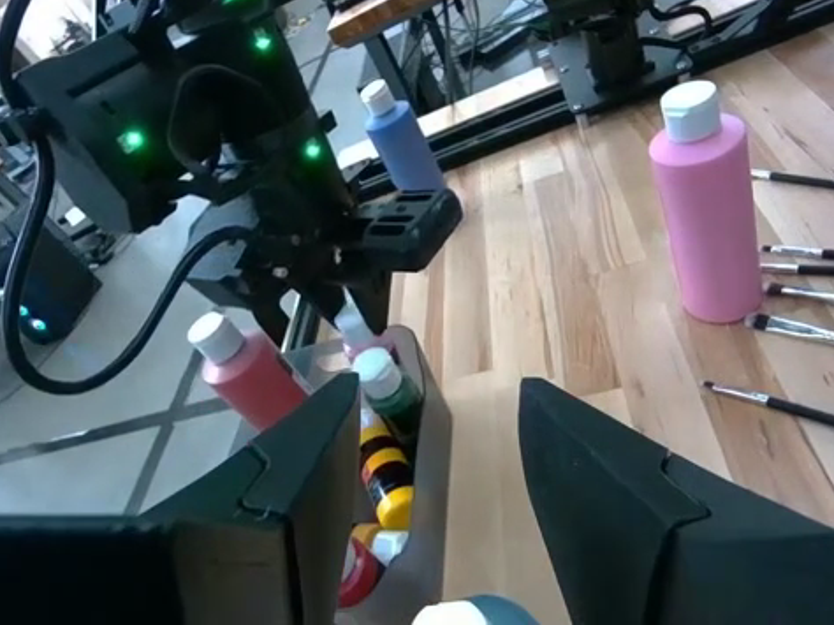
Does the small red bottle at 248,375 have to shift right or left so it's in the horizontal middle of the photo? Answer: Right.
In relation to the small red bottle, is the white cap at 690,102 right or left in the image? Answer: Right.
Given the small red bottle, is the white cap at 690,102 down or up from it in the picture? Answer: Up.
